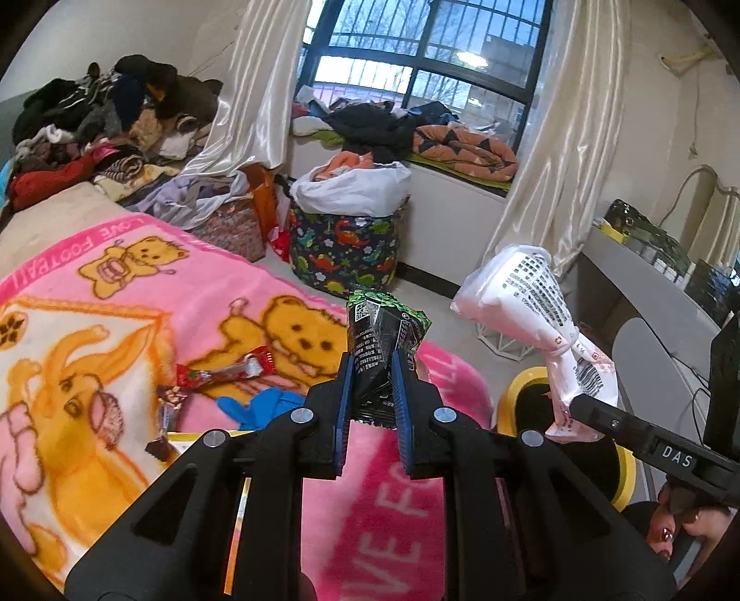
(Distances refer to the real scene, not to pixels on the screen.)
Question: Measure point (518, 196) to point (229, 239), straight line.
Answer: 1.328 m

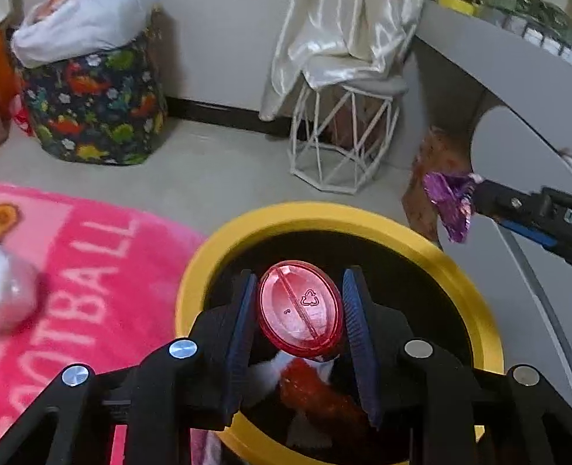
Question: Measure point (521, 112) to point (229, 57), straight line.
Answer: 1.088 m

